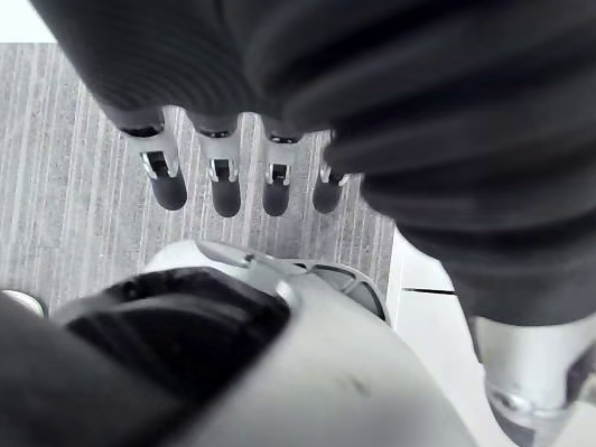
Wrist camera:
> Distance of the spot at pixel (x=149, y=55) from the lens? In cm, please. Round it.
8 centimetres
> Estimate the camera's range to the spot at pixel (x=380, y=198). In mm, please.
77 millimetres
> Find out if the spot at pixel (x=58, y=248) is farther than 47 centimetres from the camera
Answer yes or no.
yes
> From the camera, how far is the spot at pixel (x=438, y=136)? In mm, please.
58 millimetres
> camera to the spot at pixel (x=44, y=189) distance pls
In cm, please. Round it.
67 centimetres
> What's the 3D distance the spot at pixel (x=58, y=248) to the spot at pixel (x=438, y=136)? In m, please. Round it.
0.77 metres
